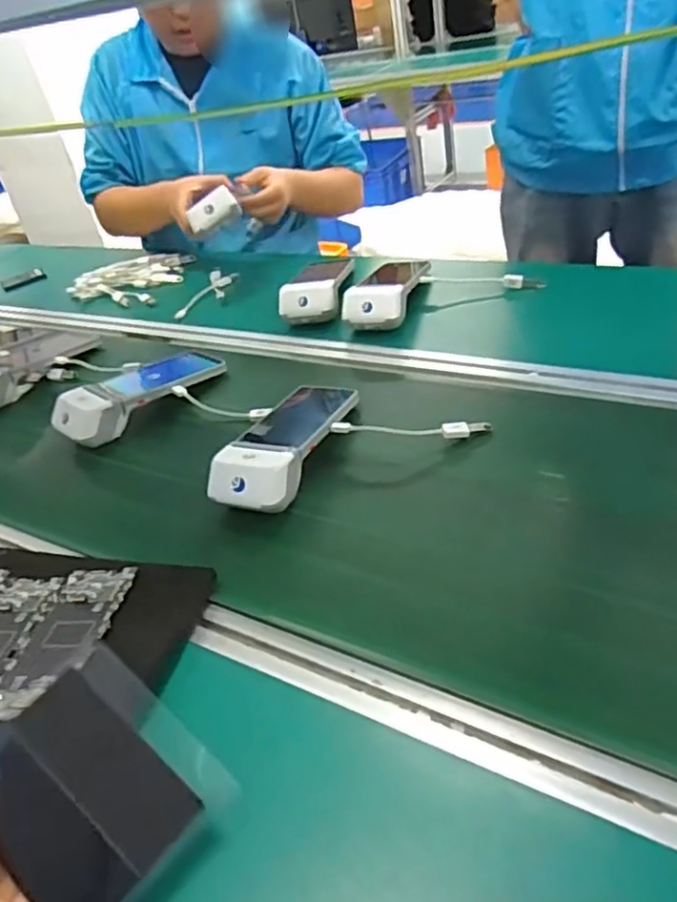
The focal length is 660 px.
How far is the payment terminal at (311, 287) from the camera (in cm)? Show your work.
Opposite edges: (281, 318), (353, 259)
Actual size ≈ 15.0 cm
Size in pixels = sqrt((353 - 281)^2 + (318 - 259)^2) = 93 px
Depth = focal length * actual size / size in pixels = 660 * 15.0 / 93 = 106.5 cm
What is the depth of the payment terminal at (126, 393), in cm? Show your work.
Opposite edges: (51, 425), (226, 366)
Actual size ≈ 24.1 cm
Size in pixels = sqrt((226 - 51)^2 + (425 - 366)^2) = 185 px
Depth = focal length * actual size / size in pixels = 660 * 24.1 / 185 = 86.0 cm
